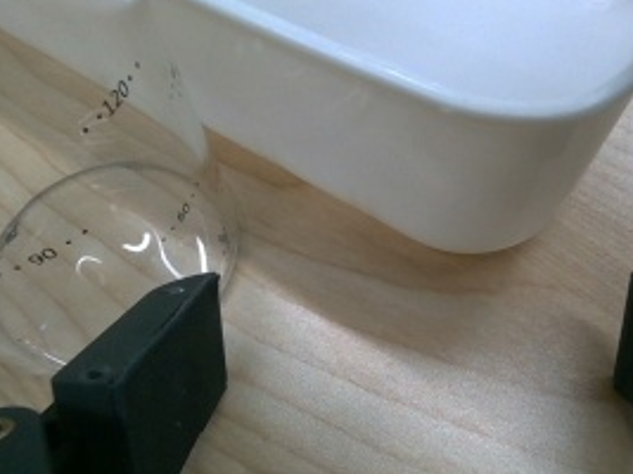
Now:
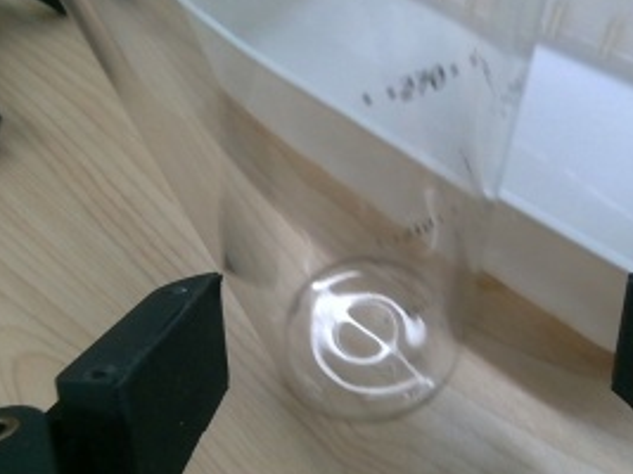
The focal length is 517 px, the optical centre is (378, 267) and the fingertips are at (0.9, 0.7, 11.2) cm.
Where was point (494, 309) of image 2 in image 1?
[290, 213]
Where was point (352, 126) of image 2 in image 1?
out of view
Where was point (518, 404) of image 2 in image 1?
[313, 334]
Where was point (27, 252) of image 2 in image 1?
out of view
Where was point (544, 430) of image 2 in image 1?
[349, 366]
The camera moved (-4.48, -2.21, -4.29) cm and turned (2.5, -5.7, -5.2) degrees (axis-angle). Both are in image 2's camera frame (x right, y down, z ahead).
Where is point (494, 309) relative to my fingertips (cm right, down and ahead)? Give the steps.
Same point in image 1: (290, 213)
Lens distortion: small
Without the rotation = (290, 213) rotated by (-2.5, 5.7, 5.2) degrees = (347, 231)
Parallax in x = 347 − 494 = -147 px
Pixels from centre = 347 − 378 = -31 px
Depth = (focal length × move right − pixels from centre × move ahead) / parallax = (517 × (-4.48) − (-31) × (-4.29)) / (-147) = (-2316.16 − 132.99) / (-147) = -2449.15 / (-147) = 16.7 cm
Right of the camera = (x − centre x) × depth / focal length = (494 − 378) × 16.7 / 517 = 3.7 cm
Down from the camera = (y − centre y) × depth / focal length = (309 − 267) × 16.7 / 517 = 1.4 cm
Offset = (right, down, depth) − fingertips = (3.7, 1.4, 16.7) − (0.9, 0.7, 11.2) = (2.8, 0.7, 5.5) cm
Would closing now pinch that exact spot? no
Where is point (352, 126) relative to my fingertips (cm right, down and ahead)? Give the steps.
Same point in image 1: out of view, so can't triangulate
Depth by eye ≈ 12.3 cm
Right of the camera = (x − centre x) × depth / focal length = (352 − 378) × 12.3 / 517 = -0.6 cm
Down from the camera = (y − centre y) × depth / focal length = (126 − 267) × 12.3 / 517 = -3.4 cm
Offset = (right, down, depth) − fingertips = (-0.6, -3.4, 12.3) − (0.9, 0.7, 11.2) = (-1.5, -4.1, 1.1) cm
Would closing now pinch that exact spot? no
